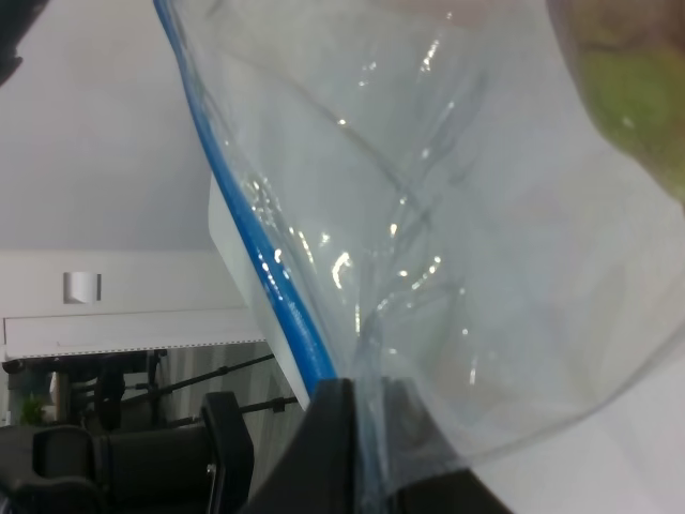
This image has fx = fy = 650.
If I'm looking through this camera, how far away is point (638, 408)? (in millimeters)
232 mm
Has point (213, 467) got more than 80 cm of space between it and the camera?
No
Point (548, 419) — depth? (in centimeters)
26.4 cm
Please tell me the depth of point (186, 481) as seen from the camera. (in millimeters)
518 mm
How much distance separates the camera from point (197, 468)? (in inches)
20.5 in
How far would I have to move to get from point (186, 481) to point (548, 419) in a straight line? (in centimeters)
34.6 cm
